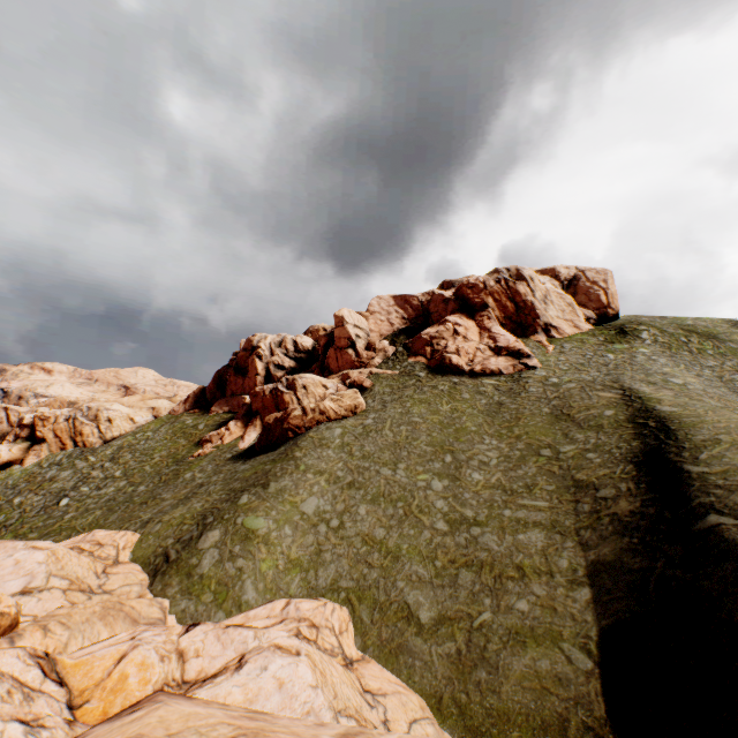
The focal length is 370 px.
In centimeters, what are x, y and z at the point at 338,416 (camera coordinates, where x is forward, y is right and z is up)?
(3575, -296, -464)

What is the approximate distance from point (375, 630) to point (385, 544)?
504 cm

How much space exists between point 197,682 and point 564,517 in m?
18.9

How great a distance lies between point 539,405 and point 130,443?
4926 centimetres

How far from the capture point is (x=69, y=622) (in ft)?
42.2

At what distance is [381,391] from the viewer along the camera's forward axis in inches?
1604

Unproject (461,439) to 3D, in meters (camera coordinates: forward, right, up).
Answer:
(30.91, 7.77, -5.94)

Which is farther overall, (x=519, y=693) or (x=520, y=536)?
(x=520, y=536)

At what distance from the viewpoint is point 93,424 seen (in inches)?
1996

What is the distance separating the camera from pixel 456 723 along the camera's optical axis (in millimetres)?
12844

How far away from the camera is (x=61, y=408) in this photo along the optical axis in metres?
55.9

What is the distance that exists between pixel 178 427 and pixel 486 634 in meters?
47.2

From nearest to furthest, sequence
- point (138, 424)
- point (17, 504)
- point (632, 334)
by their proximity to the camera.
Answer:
point (17, 504) < point (632, 334) < point (138, 424)

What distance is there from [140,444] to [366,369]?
100ft

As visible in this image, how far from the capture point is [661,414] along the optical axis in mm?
26281

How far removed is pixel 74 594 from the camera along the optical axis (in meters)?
17.6

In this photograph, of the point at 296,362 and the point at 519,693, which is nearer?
the point at 519,693

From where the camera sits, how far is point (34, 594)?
16609 mm

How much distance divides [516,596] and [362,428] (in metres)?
19.1

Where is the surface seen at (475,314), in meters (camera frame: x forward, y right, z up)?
(50.22, 14.52, 7.45)

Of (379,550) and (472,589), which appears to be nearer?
(472,589)

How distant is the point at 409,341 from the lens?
49.7 m

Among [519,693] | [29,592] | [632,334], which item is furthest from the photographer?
[632,334]
